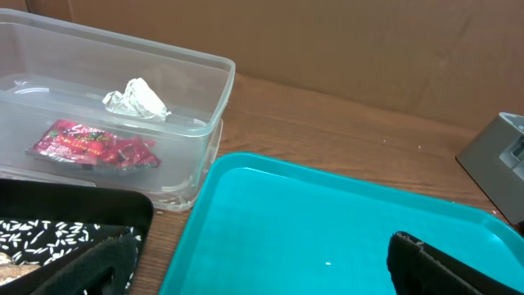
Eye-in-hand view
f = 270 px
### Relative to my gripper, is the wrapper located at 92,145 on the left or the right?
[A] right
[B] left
[B] left

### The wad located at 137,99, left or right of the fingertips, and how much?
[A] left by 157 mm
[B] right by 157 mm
[A] left by 157 mm

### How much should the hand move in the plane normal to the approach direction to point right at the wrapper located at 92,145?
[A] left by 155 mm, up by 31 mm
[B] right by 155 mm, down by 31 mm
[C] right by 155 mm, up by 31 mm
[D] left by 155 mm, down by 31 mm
[D] left by 155 mm, down by 31 mm

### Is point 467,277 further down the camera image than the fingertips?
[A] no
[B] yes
[B] yes

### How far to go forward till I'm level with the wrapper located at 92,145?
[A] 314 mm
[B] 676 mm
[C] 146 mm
[C] 146 mm

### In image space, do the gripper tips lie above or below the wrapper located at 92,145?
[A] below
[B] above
[A] below

